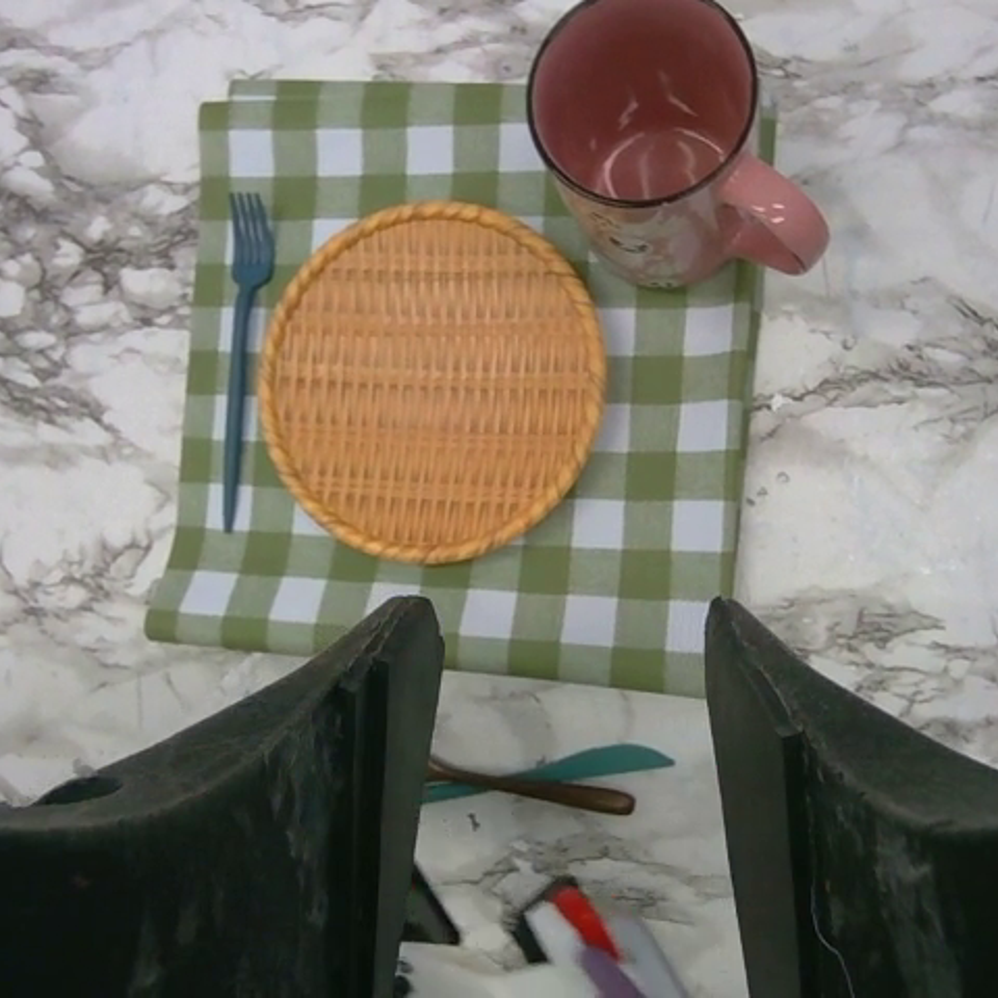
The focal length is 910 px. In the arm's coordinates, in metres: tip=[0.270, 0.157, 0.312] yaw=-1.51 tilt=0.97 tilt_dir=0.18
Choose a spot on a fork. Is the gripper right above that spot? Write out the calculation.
Fork: pixel (254, 240)
Where the gripper would land: (692, 594)
Error right in the picture: about -0.231 m
Error up in the picture: about 0.189 m
Picture right, in the arm's axes = (cos(yaw), sin(yaw)) = (cos(-1.51), sin(-1.51)) = (0.061, -0.998)
Picture up, in the arm's axes = (-sin(yaw), cos(yaw)) = (0.998, 0.061)
Move = error right * picture right + error up * picture up = -0.231 * (0.061, -0.998) + 0.189 * (0.998, 0.061) = (0.175, 0.242) m
Target = tip + move = (0.270, 0.157) + (0.175, 0.242) = (0.445, 0.399) m
Distance to move = sqrt(0.175^2 + 0.242^2) = 0.299 m
Lined up (within 0.02 m)? 0.299 >= 0.02, so no
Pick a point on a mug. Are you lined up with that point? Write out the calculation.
Mug: pixel (647, 73)
Where the gripper would land: (692, 594)
Error right in the picture: about -0.010 m
Error up in the picture: about 0.220 m
Picture right, in the arm's axes = (cos(yaw), sin(yaw)) = (cos(-1.51), sin(-1.51)) = (0.061, -0.998)
Picture up, in the arm's axes = (-sin(yaw), cos(yaw)) = (0.998, 0.061)
Move = error right * picture right + error up * picture up = -0.010 * (0.061, -0.998) + 0.220 * (0.998, 0.061) = (0.219, 0.023) m
Target = tip + move = (0.270, 0.157) + (0.219, 0.023) = (0.489, 0.180) m
Distance to move = sqrt(0.219^2 + 0.023^2) = 0.220 m
Lined up (within 0.02 m)? 0.220 >= 0.02, so no
